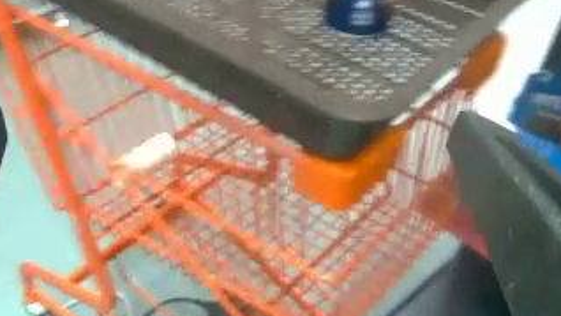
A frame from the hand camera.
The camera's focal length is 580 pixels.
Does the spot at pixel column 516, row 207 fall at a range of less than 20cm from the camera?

Yes.

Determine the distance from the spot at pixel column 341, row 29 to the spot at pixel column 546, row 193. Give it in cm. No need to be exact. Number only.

47

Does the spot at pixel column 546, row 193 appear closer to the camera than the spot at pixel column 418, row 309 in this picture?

Yes.

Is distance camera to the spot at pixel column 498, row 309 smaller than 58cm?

No.

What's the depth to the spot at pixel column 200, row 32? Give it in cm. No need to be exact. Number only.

43

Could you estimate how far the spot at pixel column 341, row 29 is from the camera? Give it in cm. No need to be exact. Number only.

56

